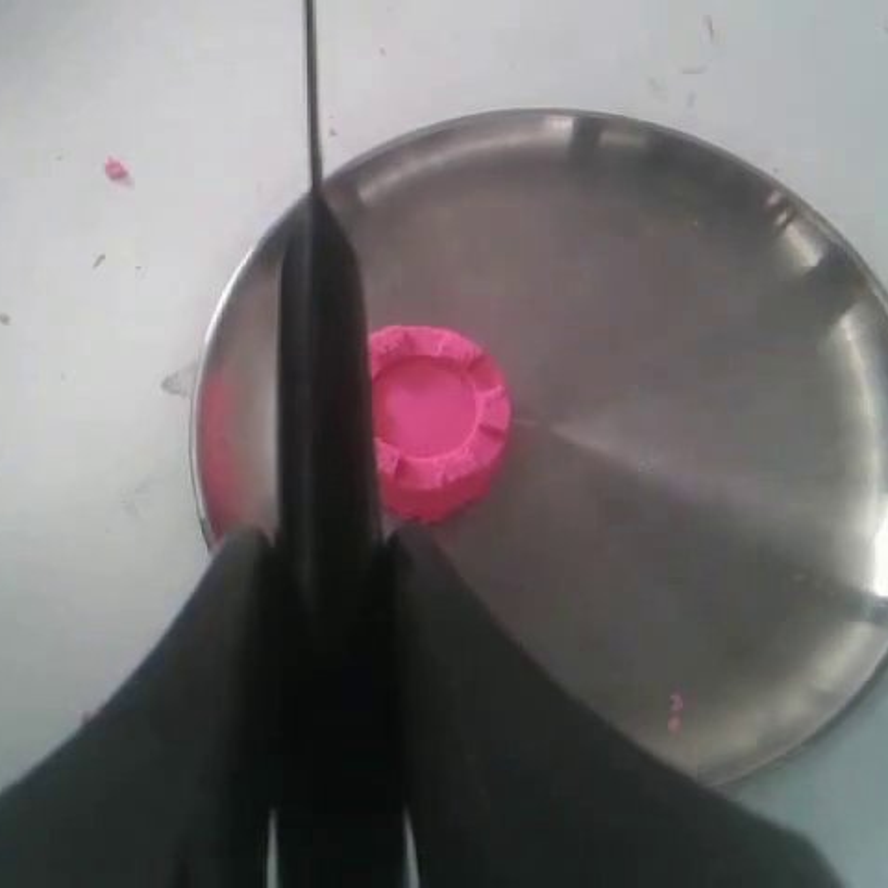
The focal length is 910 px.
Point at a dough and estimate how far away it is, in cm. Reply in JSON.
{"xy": [433, 420], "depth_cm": 33.5}
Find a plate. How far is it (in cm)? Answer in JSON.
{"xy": [683, 463], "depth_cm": 34.6}
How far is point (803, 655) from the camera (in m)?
0.315
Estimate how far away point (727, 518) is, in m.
0.336
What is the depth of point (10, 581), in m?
0.350
